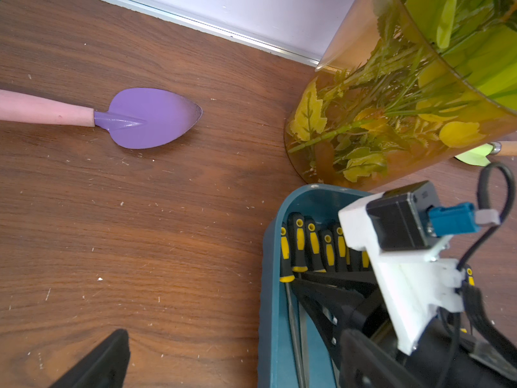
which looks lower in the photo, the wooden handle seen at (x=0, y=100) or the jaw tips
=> The jaw tips are lower in the photo.
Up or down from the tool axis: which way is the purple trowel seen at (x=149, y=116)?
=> For pointing at the purple trowel seen at (x=149, y=116), the required vertical shift in gripper coordinates is up.
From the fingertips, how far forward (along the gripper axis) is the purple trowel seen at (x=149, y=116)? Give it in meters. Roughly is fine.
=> 0.21 m more.
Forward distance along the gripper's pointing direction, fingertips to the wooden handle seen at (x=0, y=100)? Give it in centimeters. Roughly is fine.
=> 16 cm.
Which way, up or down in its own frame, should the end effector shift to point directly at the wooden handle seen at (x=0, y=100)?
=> To aim directly at the wooden handle seen at (x=0, y=100), the end effector must shift, in its own frame, up.
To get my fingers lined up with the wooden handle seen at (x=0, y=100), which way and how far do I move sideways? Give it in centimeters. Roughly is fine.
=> 21 cm left to line up with the wooden handle seen at (x=0, y=100).
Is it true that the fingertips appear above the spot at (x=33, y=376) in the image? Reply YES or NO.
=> YES.
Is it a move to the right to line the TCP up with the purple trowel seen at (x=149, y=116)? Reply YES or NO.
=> NO
